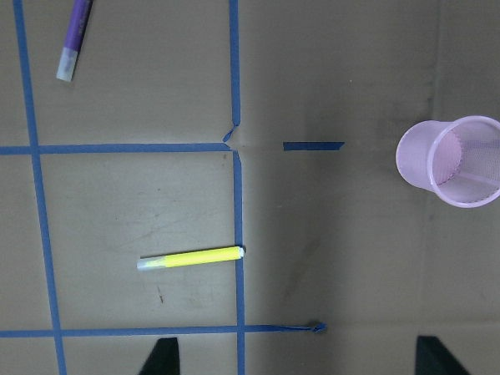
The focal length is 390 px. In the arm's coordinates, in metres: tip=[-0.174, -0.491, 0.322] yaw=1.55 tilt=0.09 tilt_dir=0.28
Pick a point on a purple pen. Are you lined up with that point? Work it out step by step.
Purple pen: pixel (77, 35)
Where the gripper would land: (271, 197)
Offset right in the image ≈ -0.216 m
Offset up in the image ≈ 0.190 m
Image right, in the arm's axes = (cos(yaw), sin(yaw)) = (cos(1.55), sin(1.55)) = (0.021, 1.000)
Image up, in the arm's axes = (-sin(yaw), cos(yaw)) = (-1.000, 0.021)
Move = offset right × image right + offset up × image up = -0.216 × (0.021, 1.000) + 0.190 × (-1.000, 0.021) = (-0.195, -0.212) m
Goal = tip + move = (-0.174, -0.491) + (-0.195, -0.212) = (-0.369, -0.703) m
Distance to move = √((-0.195)² + (-0.212)²) = 0.288 m
Lined up (within 0.02 m)? 0.288 ≥ 0.02, so no
